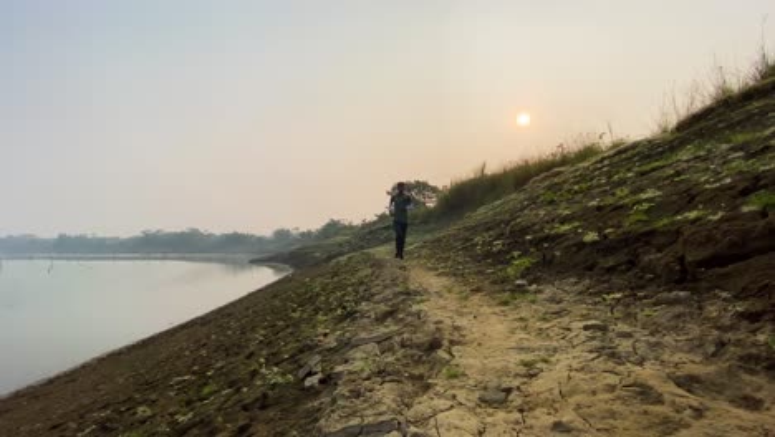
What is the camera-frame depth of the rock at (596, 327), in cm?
669.5
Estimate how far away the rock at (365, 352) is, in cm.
753.3
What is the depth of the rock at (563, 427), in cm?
467.6
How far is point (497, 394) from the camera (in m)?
5.457
